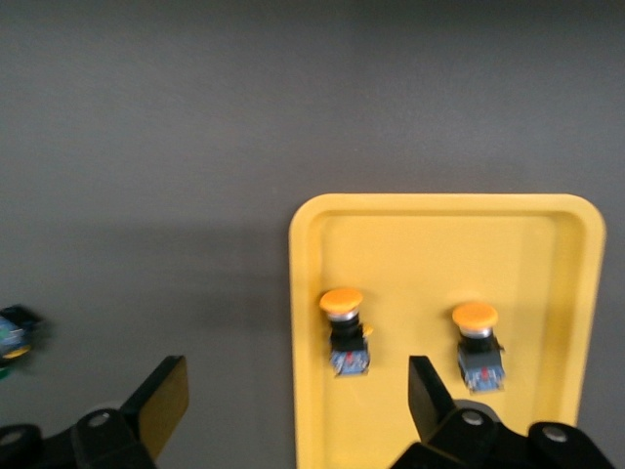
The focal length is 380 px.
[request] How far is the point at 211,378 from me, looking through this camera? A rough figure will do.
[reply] approx. 41 centimetres
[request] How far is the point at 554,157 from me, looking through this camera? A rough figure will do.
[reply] approx. 33 centimetres
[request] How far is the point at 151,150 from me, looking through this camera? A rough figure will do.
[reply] approx. 36 centimetres
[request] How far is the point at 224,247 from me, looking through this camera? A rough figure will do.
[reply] approx. 38 centimetres
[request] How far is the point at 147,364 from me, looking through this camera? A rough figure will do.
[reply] approx. 41 centimetres
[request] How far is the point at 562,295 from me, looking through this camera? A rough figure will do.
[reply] approx. 34 centimetres
